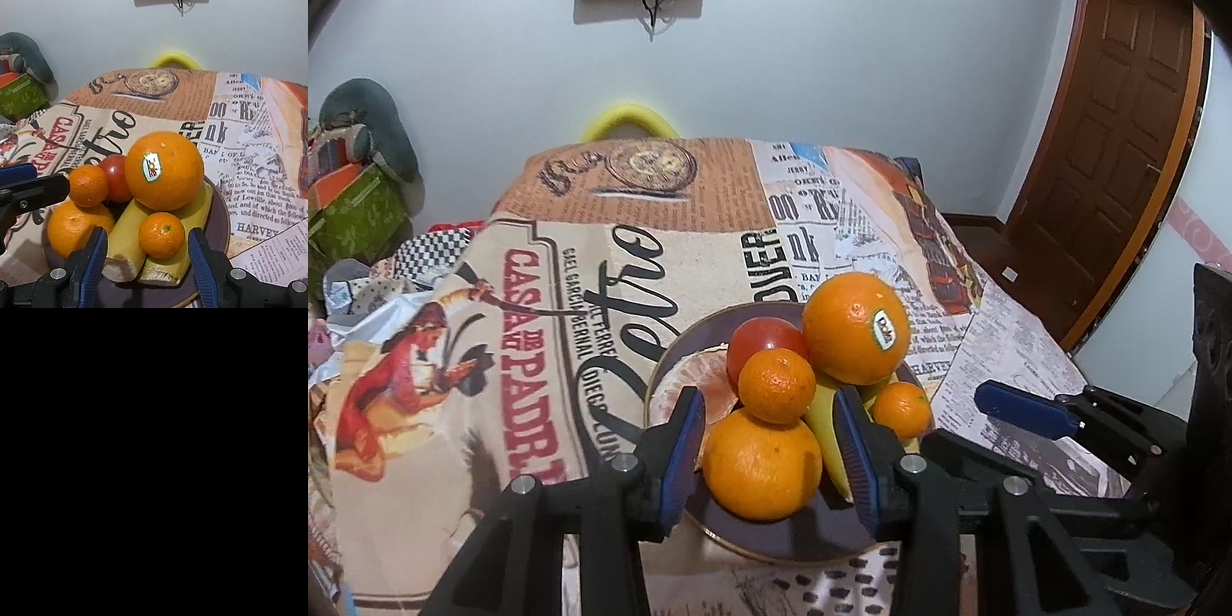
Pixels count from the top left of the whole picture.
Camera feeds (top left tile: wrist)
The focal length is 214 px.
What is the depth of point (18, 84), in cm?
116.5
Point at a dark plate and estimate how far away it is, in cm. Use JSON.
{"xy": [218, 208], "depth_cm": 20.7}
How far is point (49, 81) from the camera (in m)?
1.315
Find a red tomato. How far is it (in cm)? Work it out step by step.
Location: (116, 177)
Endpoints: (110, 155), (119, 202)
Span in the image = sqrt((119 - 110)^2 + (202 - 155)^2) = 48 px
Real span: about 4.6 cm
Depth = focal length * real span / span in the image = 214 * 4.6 / 48 = 20.5 cm
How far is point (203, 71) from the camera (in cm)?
49.3
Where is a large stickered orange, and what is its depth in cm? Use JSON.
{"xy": [164, 171], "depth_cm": 15.1}
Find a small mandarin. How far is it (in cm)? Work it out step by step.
Location: (87, 185)
Endpoints: (88, 164), (89, 207)
Span in the image = sqrt((89 - 88)^2 + (207 - 164)^2) = 43 px
Real span: about 3.6 cm
Depth = focal length * real span / span in the image = 214 * 3.6 / 43 = 17.9 cm
